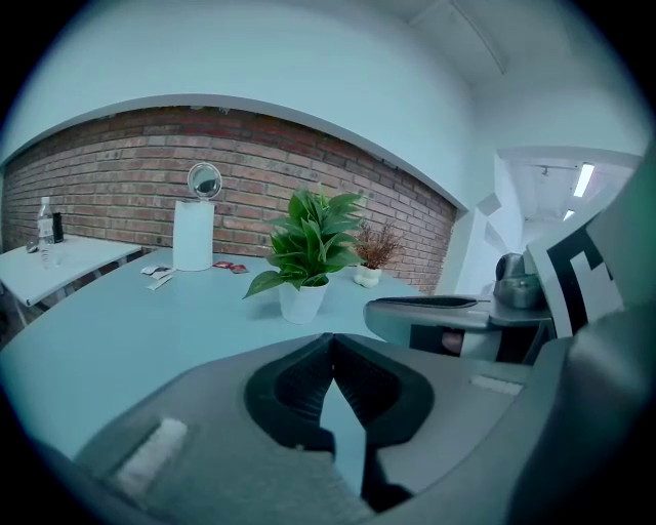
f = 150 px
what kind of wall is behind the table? it's a reddish brick wall with a plain white wall above it.
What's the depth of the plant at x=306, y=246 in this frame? 243mm
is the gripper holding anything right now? no, the black fingers in front don't seem to be holding anything.
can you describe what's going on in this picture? a gripper reaches over a pale table with a leafy green plant in a white pot, a smaller reddish-brown plant, a round mirror by a white cylinder and a few small flat items. off to the left there's another white table with a clear bottle and a dark item on it. a brick wall runs along the back, and part of another gripper-like device shows on the right.
